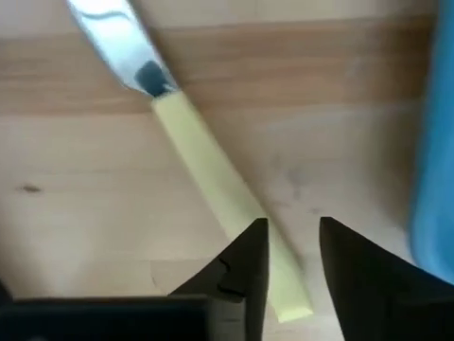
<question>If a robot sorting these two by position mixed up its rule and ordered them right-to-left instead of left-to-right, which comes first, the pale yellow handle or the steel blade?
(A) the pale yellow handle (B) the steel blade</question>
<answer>A</answer>
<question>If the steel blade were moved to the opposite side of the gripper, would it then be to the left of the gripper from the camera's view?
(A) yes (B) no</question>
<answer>B</answer>
